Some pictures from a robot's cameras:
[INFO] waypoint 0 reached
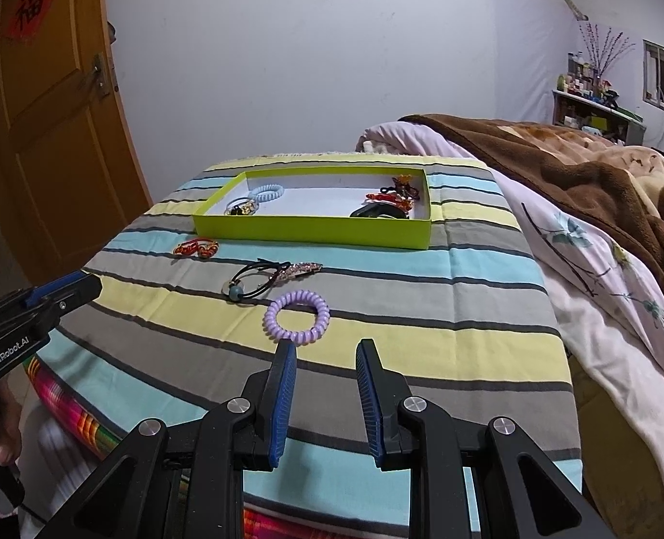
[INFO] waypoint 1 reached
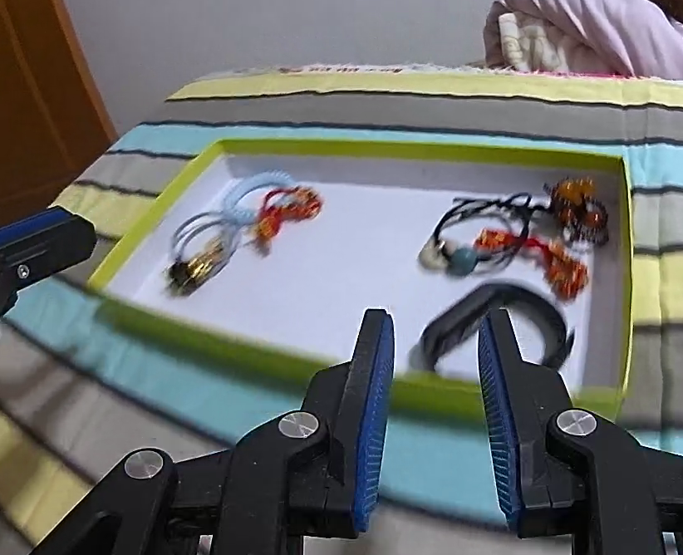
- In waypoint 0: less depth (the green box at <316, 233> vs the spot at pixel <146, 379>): the spot at pixel <146, 379>
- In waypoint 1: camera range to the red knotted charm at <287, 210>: 0.320 m
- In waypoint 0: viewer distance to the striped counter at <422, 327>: 0.216 m
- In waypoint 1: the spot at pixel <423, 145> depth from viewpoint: 0.298 m
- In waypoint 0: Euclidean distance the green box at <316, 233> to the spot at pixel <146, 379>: 0.216 m
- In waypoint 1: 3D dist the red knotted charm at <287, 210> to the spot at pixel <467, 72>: 0.214 m
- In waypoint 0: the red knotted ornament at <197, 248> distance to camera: 0.329 m
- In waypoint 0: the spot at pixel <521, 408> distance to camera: 0.148 m
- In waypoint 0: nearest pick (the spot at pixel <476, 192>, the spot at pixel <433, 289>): the spot at pixel <433, 289>
